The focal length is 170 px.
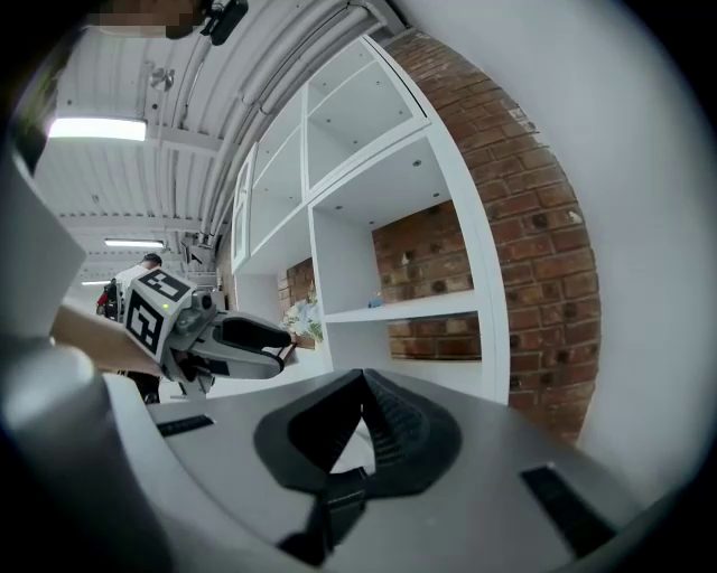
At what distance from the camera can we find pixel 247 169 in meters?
0.696

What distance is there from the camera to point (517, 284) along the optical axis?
0.335 m

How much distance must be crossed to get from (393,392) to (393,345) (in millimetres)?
510

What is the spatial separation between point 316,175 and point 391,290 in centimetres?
40.1

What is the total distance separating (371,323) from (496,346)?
29.9cm

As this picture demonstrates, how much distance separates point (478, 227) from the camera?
0.519 ft

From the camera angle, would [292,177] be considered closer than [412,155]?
No

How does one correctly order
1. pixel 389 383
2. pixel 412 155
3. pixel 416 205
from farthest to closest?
pixel 416 205, pixel 412 155, pixel 389 383

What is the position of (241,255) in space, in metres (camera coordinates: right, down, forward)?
(-0.498, -0.126, 0.609)

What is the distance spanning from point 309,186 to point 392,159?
200mm

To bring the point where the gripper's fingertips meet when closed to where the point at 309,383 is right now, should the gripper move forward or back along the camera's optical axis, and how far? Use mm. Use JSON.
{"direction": "back", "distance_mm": 24}

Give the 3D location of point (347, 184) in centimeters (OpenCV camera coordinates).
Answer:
(-2.5, -18.4, 27.7)

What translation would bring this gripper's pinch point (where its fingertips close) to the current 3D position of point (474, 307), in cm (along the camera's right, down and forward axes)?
(13.0, -3.0, 5.8)

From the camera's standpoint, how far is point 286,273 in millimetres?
992

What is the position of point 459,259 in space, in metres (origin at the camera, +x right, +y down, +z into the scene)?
(0.264, -0.074, 0.418)

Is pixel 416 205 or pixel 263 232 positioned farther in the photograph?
pixel 263 232

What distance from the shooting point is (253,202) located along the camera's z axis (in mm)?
607

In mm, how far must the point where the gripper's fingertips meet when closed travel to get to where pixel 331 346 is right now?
220

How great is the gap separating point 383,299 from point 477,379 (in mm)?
364

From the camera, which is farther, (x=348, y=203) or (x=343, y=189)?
(x=348, y=203)

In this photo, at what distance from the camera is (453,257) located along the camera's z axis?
16.93 inches

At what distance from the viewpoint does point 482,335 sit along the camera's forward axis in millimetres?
159

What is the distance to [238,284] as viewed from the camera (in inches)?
29.32

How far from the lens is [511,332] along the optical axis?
342 mm

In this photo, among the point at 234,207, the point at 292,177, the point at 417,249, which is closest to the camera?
the point at 417,249

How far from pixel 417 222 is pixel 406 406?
51.4cm

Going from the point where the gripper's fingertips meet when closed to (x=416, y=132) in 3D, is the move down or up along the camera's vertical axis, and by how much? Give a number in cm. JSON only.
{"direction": "up", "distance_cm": 27.6}
